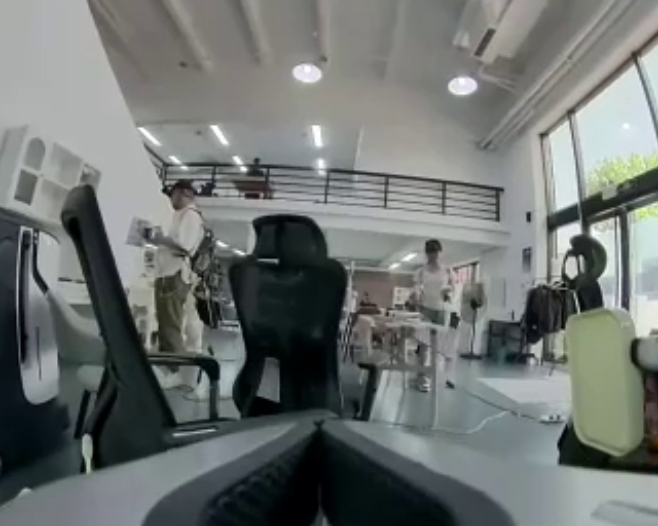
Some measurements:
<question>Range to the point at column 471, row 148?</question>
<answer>around 6.00 meters</answer>
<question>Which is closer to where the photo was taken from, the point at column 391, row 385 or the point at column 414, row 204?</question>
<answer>the point at column 391, row 385</answer>
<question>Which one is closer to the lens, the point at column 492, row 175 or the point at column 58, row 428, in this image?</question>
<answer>the point at column 58, row 428</answer>
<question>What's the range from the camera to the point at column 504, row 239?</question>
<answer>around 5.82 meters</answer>
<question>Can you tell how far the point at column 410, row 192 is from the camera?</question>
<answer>around 6.07 meters</answer>
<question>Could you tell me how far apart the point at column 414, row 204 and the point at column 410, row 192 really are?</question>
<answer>around 0.26 meters</answer>
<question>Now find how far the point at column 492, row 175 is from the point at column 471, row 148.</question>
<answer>around 0.71 meters</answer>
